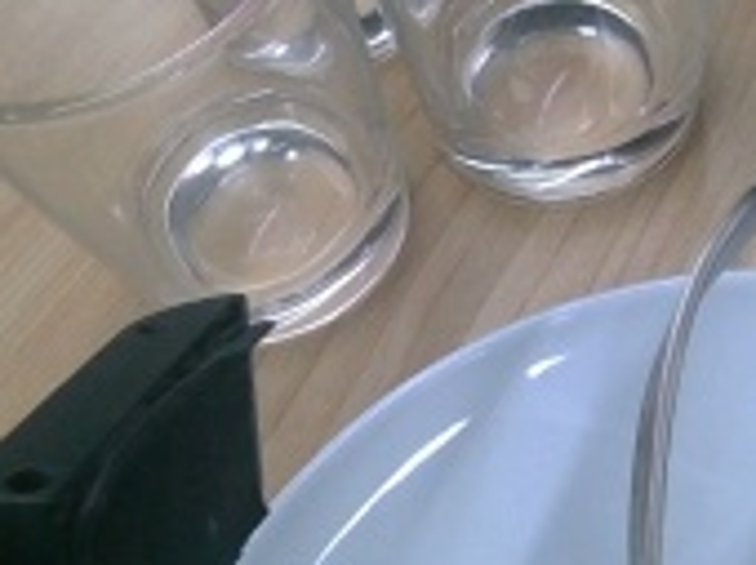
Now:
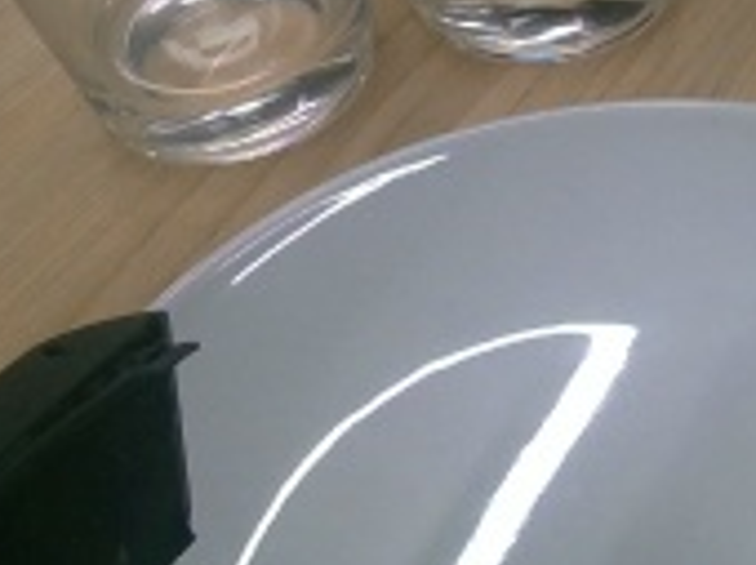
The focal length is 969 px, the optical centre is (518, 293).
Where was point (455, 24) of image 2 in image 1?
[483, 167]
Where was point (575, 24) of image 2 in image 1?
[605, 158]
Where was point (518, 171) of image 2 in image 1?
[574, 358]
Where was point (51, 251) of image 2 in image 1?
hidden
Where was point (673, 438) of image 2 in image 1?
out of view
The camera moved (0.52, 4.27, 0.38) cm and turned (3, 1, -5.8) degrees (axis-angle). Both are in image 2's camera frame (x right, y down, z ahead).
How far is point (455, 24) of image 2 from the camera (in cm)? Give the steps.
Same point in image 1: (483, 167)
Lens distortion: small
Corrected for the turn = (483, 167) rotated by (-3, -1, 5.8) degrees = (477, 214)
Parallax in y = 214 - 24 = 190 px
Pixels from centre = 214 - 293 = -79 px
Depth = (focal length * move down - pixels from centre * move ahead) / parallax = (969 * 4.27 - (-79) * 0.38) / 190 = (4137.63 - (-30.02)) / 190 = 4167.65 / 190 = 21.9 cm
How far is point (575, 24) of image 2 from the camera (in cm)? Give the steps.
Same point in image 1: (605, 158)
Lens distortion: small
Corrected for the turn = (605, 158) rotated by (-3, -1, 5.8) degrees = (598, 218)
Parallax in y = 218 - 24 = 194 px
Pixels from centre = 218 - 293 = -75 px
Depth = (focal length * move down - pixels from centre * move ahead) / parallax = (969 * 4.27 - (-75) * 0.38) / 194 = (4137.63 - (-28.5)) / 194 = 4166.13 / 194 = 21.5 cm
